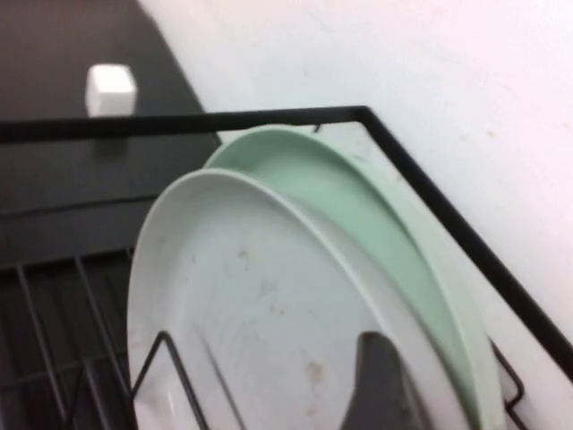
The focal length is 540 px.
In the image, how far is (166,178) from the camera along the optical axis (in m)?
0.388

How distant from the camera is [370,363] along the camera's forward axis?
10.0 centimetres

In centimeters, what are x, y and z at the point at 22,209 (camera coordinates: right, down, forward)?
(-16.0, -1.1, 33.6)

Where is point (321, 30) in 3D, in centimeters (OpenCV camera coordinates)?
(2.4, -12.8, 35.8)

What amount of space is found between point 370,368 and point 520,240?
0.622ft

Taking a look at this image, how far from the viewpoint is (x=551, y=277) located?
0.818ft

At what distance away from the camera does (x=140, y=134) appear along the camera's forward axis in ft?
0.822

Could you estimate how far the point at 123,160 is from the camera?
38.6cm

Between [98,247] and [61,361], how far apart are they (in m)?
0.077

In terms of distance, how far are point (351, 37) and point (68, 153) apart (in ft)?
0.671

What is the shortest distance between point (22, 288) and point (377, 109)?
221 mm

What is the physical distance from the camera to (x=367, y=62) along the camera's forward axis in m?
0.327

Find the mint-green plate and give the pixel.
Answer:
(358,216)

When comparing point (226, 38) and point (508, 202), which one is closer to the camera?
point (508, 202)

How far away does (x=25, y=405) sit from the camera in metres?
0.263

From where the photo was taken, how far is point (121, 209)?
358mm

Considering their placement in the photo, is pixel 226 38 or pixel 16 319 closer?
pixel 16 319

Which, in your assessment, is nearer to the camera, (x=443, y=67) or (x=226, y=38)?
(x=443, y=67)
